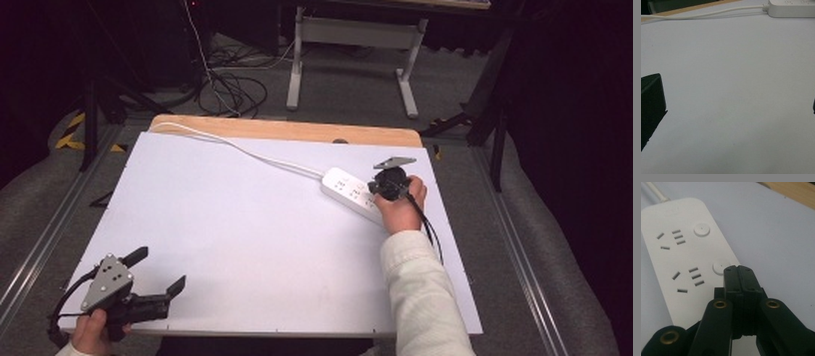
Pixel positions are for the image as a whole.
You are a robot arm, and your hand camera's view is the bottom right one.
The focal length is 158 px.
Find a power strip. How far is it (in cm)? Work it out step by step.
Position in the image: (675, 254)
Opposite edges: (655, 271), (729, 246)
Size in the image = sqrt((729 - 655)^2 + (271 - 246)^2) = 78 px
True size ≈ 6.4 cm
Depth = focal length * true size / size in the image = 158 * 6.4 / 78 = 13.0 cm
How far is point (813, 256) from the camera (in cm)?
18.7
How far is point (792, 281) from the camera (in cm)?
16.8
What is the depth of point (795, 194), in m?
0.260
